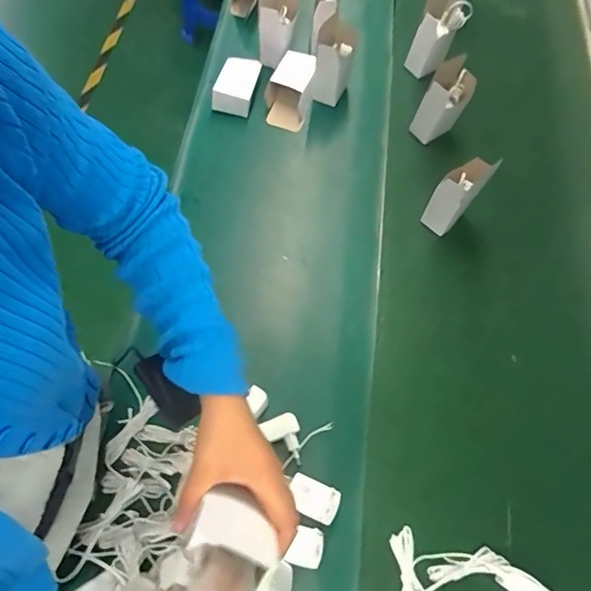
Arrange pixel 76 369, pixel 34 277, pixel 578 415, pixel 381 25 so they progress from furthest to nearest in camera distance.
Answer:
pixel 381 25 > pixel 578 415 > pixel 76 369 > pixel 34 277

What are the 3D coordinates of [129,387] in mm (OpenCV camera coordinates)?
(-221, 123, 650)

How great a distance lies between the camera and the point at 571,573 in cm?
65.6

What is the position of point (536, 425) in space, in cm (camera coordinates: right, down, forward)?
(35.9, 19.4, 73.1)

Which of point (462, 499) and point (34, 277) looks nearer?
point (34, 277)

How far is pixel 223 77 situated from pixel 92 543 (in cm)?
74.4

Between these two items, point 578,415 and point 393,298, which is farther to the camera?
point 393,298

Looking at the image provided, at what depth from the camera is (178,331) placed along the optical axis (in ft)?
1.342

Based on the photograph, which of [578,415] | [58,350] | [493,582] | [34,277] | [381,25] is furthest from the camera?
[381,25]

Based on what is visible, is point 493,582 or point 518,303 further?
point 518,303

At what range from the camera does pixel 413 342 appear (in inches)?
32.12

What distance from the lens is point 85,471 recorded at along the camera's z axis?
0.527 m

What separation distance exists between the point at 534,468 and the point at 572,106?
2.481 ft

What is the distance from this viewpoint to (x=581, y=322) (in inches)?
28.29

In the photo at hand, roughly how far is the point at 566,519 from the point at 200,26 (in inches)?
83.58

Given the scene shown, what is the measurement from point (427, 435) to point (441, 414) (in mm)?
40

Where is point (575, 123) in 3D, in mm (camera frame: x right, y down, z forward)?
(584, -359, 1014)

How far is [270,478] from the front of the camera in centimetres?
39.2

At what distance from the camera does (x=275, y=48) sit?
2.908 feet

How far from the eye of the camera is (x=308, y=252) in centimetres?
75.8

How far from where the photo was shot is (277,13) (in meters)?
0.842

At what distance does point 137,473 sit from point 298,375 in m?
0.246
